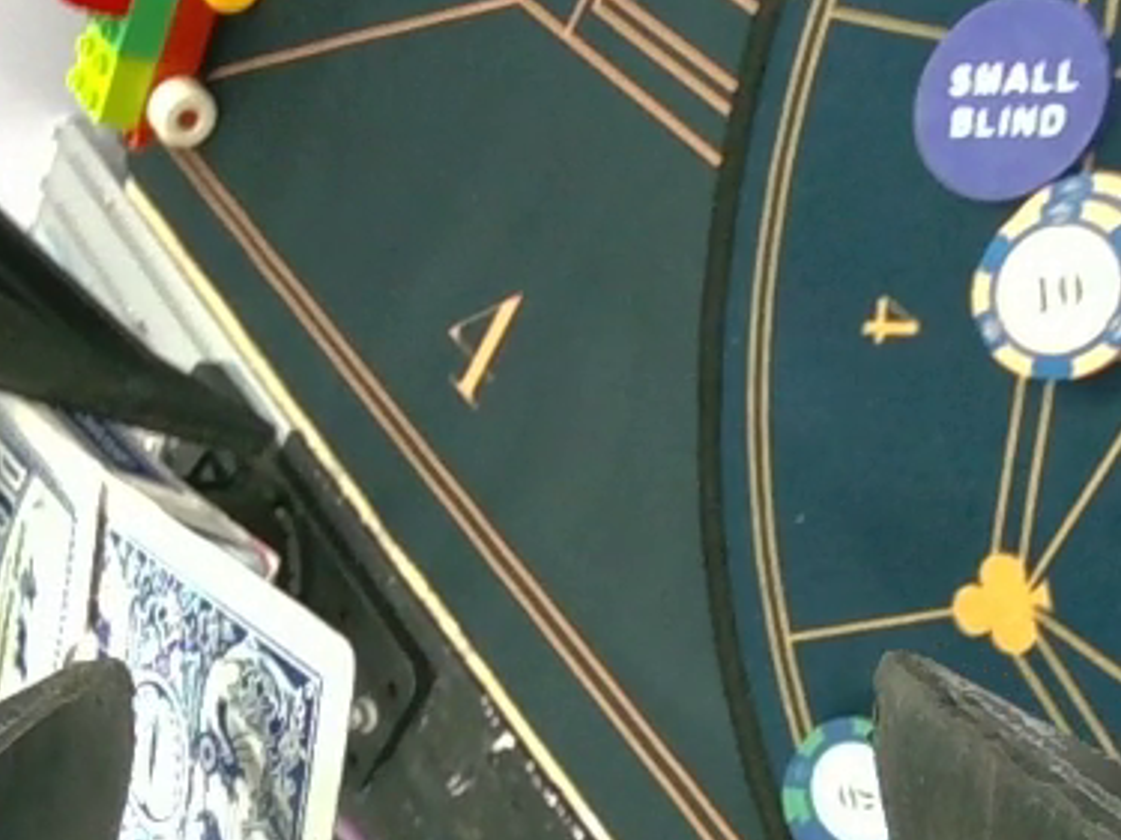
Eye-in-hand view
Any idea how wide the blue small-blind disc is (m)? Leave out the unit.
0.046

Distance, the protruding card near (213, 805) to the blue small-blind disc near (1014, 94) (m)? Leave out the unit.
0.250

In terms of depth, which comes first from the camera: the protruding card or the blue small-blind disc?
protruding card

